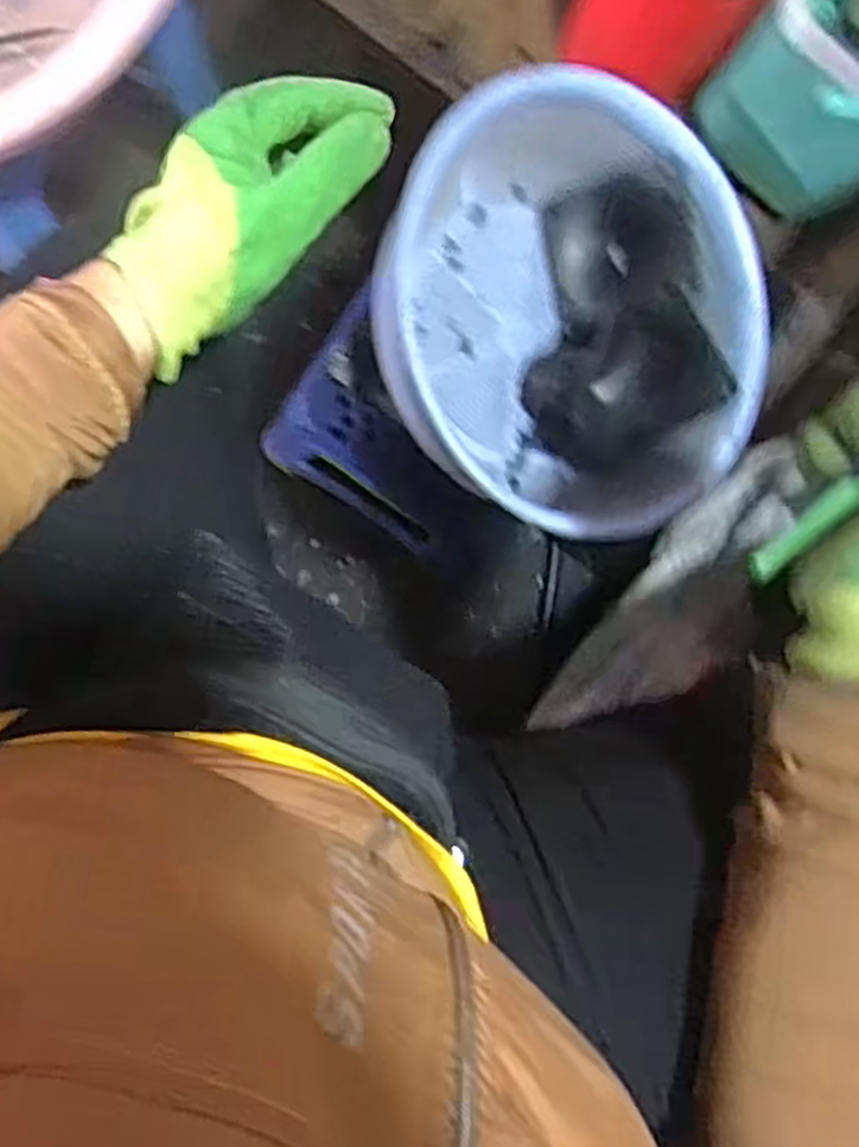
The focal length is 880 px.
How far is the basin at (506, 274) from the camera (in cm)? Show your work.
Endpoints: (572, 65), (572, 540)
Real span ≈ 29.5 cm
Apparent span = 540 − 65 = 475 px
Depth = focal length × real span / apparent span = 880 × 29.5 / 475 = 54.7 cm
